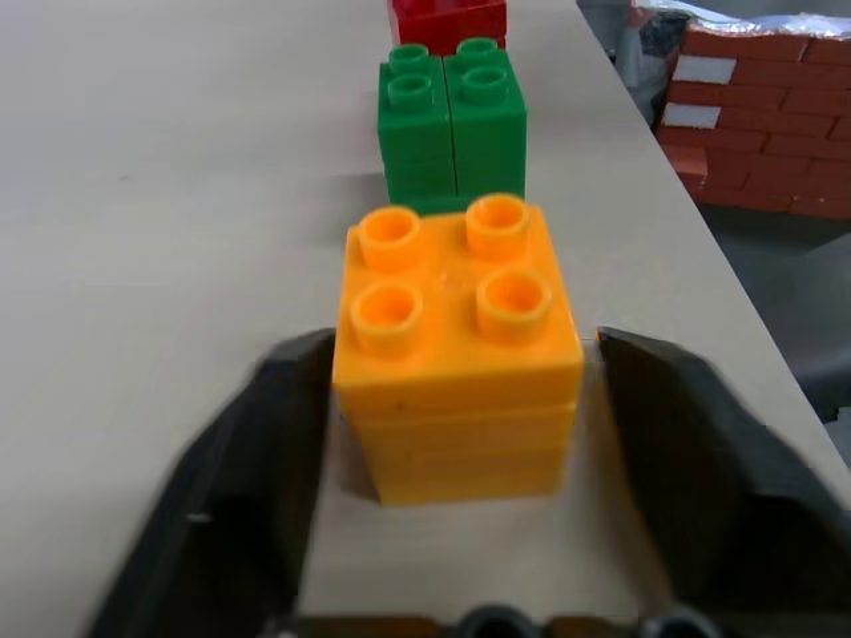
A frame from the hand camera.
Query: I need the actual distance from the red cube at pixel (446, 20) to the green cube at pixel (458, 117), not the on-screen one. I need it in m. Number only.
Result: 0.052
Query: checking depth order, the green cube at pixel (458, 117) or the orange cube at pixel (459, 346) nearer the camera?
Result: orange cube
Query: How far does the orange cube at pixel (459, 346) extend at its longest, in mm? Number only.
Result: 48
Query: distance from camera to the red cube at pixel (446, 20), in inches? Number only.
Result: 5.4
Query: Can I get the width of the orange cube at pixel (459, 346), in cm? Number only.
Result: 3.2
